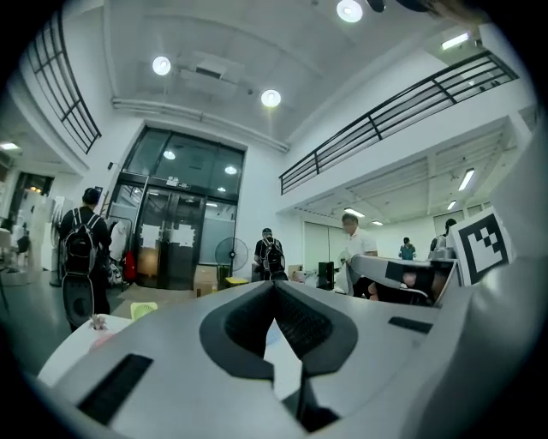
Is the spot at <275, 226> more distant from the camera than 2 metres? Yes.
Work out how far the spot at <275, 226> is from the spot at <345, 159>. A rough figure will do. Tell me briefly. I'd say 2.8 metres.
What distance is there between the spot at <200, 175> and the spot at <304, 120>? A rough figure will do. Tell me briefly. Somewhere around 3.9 metres.
does the spot at <304, 120> exceed 6 metres in distance from the camera No.
What is the range offset of the spot at <285, 238> behind the spot at <217, 233>? A rough figure will do. Tell me briefly. By about 0.8 metres.
The spot at <200, 175> vs the spot at <345, 159>: is the first one nearer the camera? No.
At what distance from the camera does the spot at <236, 267> appear? A rough figure will do. Tell me briefly. Looks like 3.3 metres.
